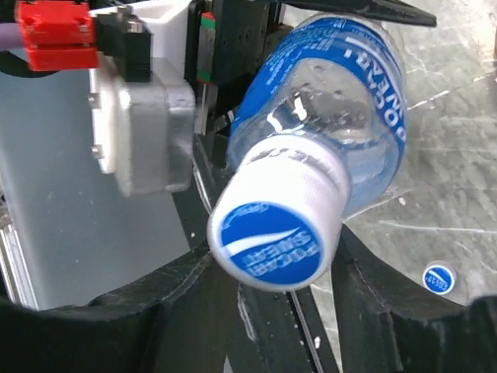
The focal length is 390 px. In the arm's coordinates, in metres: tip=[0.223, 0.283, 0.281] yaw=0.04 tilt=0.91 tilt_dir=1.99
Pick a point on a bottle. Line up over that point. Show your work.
Bottle: pixel (316, 150)
Spot straight below the gripper: (410, 189)
Error right in the image ~ 0.028 m, ignoring height (the point only appears left of the landing spot because of the viewpoint)
Error up in the image ~ 0.029 m
Image right, in the arm's axes = (cos(yaw), sin(yaw)) = (cos(0.04), sin(0.04)) = (0.999, 0.040)
Image up, in the arm's axes = (-sin(yaw), cos(yaw)) = (-0.040, 0.999)
Move = error right * image right + error up * image up = 0.028 * (0.999, 0.040) + 0.029 * (-0.040, 0.999) = (0.027, 0.030) m
Goal = tip + move = (0.223, 0.283) + (0.027, 0.030) = (0.250, 0.313) m
Distance to move = sqrt(0.027**2 + 0.030**2) = 0.040 m
Already lined up (within 0.02 m)? 0.040 >= 0.02, so no
